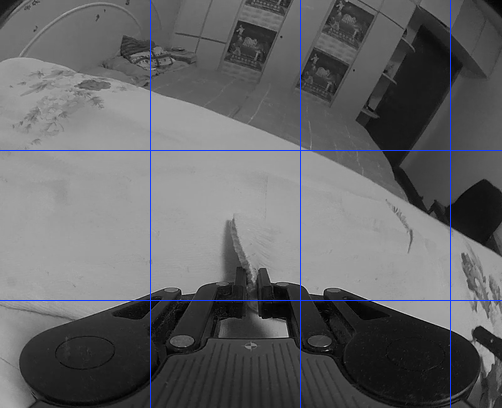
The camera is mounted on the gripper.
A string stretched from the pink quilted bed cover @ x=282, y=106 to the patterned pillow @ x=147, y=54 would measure 99 cm.
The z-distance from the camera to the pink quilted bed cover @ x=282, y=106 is 130 cm.
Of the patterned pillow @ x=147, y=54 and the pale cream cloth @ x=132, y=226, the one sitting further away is the patterned pillow.
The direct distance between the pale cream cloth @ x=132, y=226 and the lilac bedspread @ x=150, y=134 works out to 12 cm.
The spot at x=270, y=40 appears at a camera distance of 175 cm.
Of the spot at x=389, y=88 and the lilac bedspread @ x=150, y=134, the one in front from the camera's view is the lilac bedspread @ x=150, y=134.
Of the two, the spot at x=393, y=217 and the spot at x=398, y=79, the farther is the spot at x=398, y=79.
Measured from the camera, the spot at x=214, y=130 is 26 cm away.
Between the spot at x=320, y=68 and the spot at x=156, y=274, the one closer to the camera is the spot at x=156, y=274.
